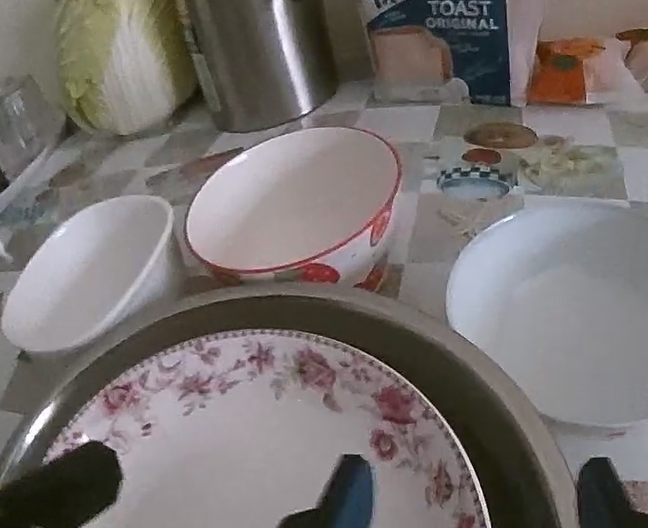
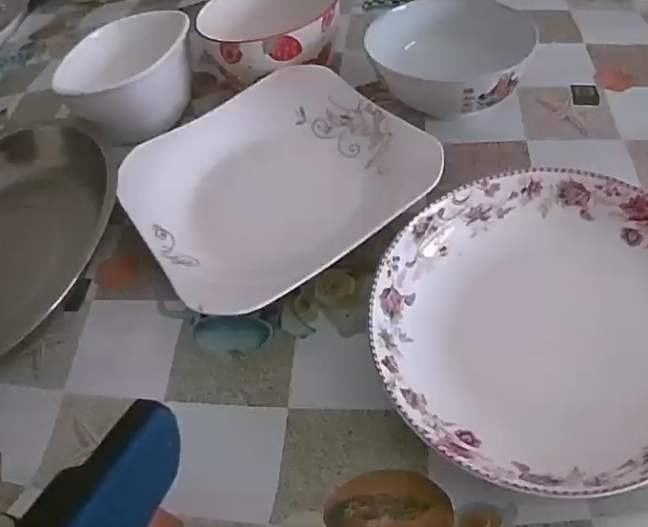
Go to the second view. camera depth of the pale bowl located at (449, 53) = 15.5 inches
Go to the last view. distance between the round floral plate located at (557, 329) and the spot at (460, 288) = 2.2 inches
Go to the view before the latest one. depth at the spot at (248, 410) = 8.3 inches
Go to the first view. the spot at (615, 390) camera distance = 7.1 inches
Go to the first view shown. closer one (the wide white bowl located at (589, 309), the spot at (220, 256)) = the wide white bowl located at (589, 309)
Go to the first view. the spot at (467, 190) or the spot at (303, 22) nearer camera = the spot at (467, 190)
